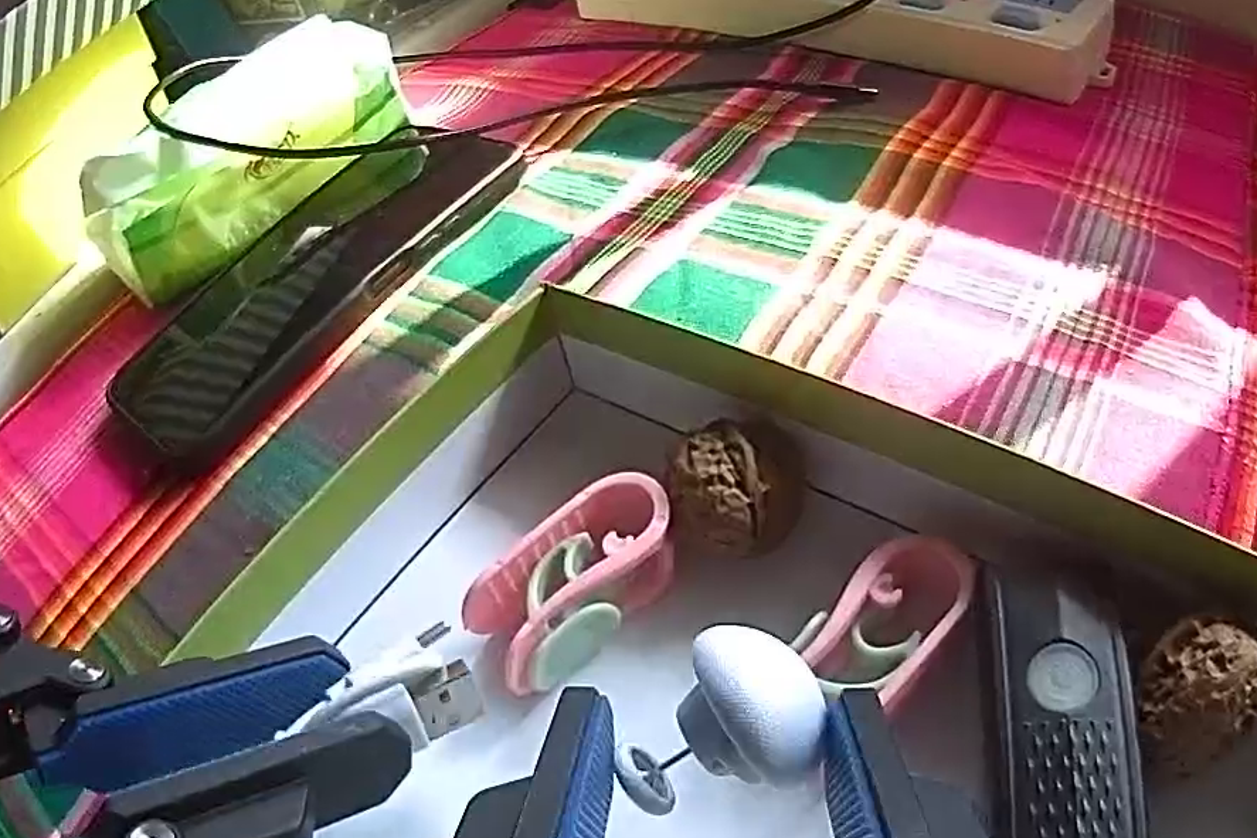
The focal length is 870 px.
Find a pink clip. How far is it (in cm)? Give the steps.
Pixel: (561, 590)
Edge pixels: (535, 529), (618, 626)
Size in pixels = √((618 − 535)² + (626 − 529)²) = 128 px
Actual size ≈ 2.6 cm
Depth = focal length × actual size / size in pixels = 870 × 2.6 / 128 = 17.7 cm
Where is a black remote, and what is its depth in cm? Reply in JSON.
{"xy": [1057, 667], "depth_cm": 13.9}
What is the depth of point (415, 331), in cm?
25.3
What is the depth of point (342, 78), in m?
0.294
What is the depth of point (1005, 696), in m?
0.138
